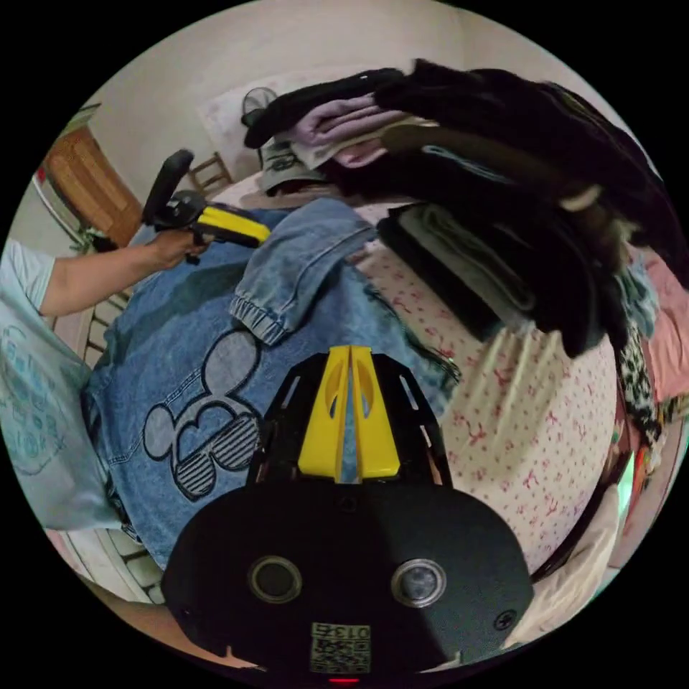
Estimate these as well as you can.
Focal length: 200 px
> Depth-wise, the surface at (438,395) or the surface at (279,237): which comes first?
The surface at (438,395) is nearer the lens.
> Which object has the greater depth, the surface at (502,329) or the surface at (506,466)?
The more distant is the surface at (502,329).
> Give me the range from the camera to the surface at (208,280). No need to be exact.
Estimated at 35 cm.
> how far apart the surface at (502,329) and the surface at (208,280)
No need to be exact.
roughly 54 cm
